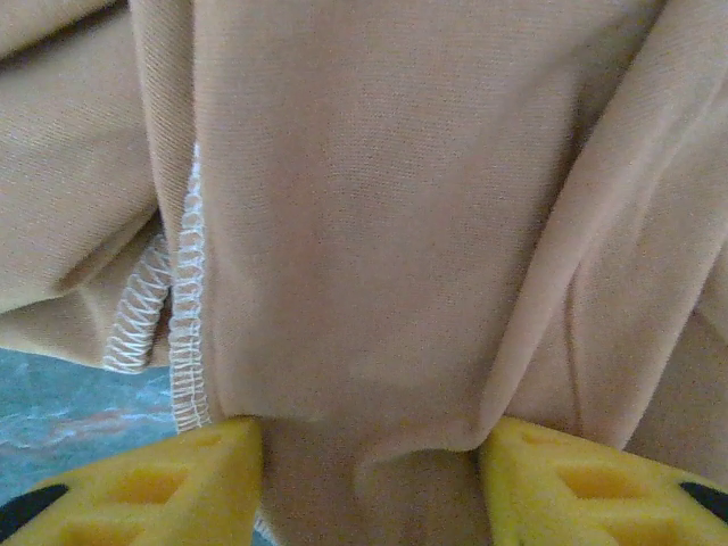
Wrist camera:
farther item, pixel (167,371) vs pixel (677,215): pixel (167,371)
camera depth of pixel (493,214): 0.08 m
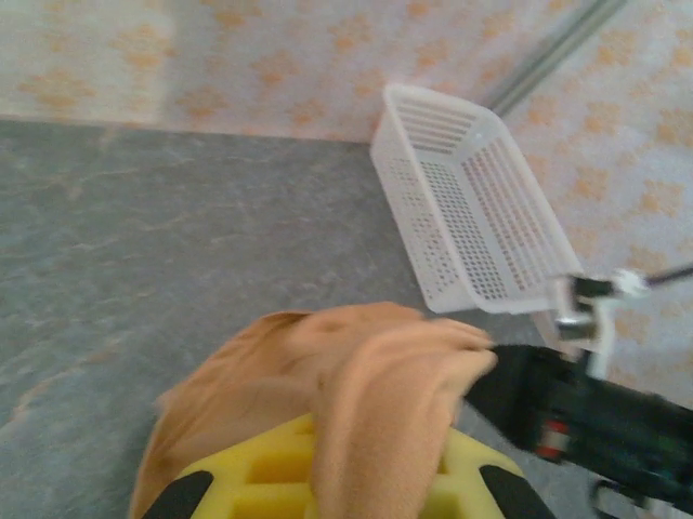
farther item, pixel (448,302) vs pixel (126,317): pixel (448,302)
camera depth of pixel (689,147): 0.54 m
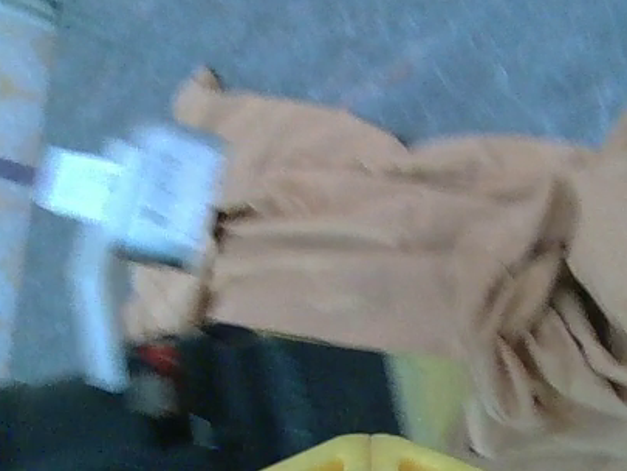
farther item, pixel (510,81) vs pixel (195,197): pixel (510,81)
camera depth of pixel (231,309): 0.41 m
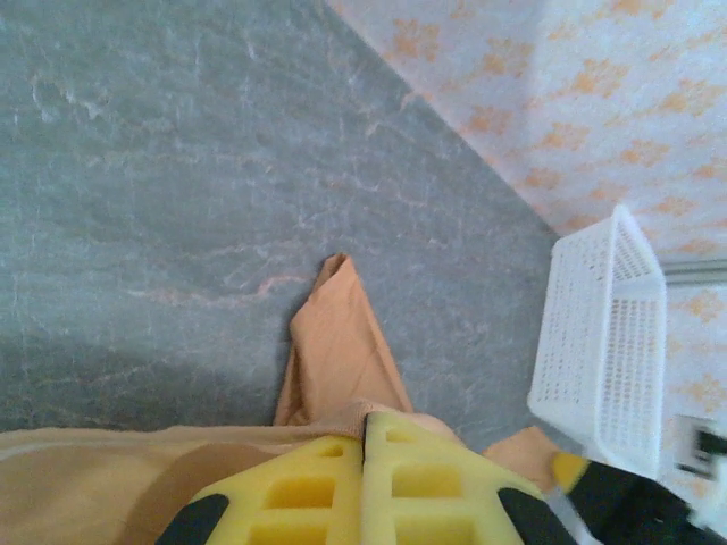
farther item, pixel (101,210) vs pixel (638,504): pixel (638,504)
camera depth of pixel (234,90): 0.34 m
